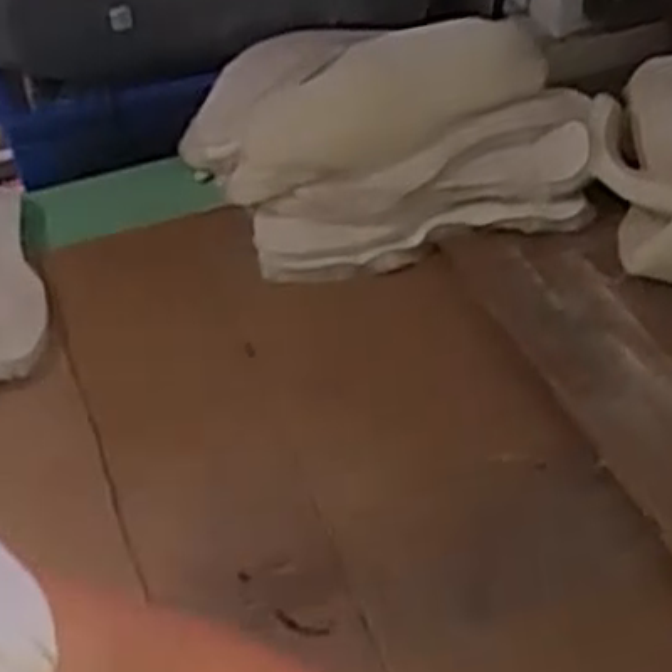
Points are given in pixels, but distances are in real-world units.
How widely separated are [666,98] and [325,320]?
346 millimetres

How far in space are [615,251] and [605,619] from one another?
0.342 meters

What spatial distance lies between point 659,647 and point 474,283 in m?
0.337

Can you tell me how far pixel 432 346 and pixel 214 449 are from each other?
0.593ft

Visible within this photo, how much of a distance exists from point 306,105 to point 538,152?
203mm

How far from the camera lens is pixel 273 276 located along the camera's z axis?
96.2cm

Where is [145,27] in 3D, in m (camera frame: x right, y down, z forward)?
(-0.179, -0.290, 1.073)

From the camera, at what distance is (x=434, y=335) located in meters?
0.875

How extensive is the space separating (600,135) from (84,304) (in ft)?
1.498

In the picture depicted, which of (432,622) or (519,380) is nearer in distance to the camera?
(432,622)

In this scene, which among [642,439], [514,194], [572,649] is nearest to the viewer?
[572,649]

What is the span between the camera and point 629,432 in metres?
0.776

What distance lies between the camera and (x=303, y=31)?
1.087 meters

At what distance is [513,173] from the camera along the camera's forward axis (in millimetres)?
950

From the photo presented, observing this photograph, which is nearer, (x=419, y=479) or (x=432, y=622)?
(x=432, y=622)

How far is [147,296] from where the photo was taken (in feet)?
3.182

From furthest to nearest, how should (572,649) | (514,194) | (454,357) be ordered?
1. (514,194)
2. (454,357)
3. (572,649)

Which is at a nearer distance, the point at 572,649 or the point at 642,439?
the point at 572,649

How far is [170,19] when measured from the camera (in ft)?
3.467

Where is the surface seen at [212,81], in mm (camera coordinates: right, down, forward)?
(-119, -245, 1097)

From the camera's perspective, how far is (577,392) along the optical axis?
0.811 metres

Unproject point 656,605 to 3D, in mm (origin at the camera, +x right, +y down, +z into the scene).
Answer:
(191, 160, 679)

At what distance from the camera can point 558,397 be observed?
0.808 m
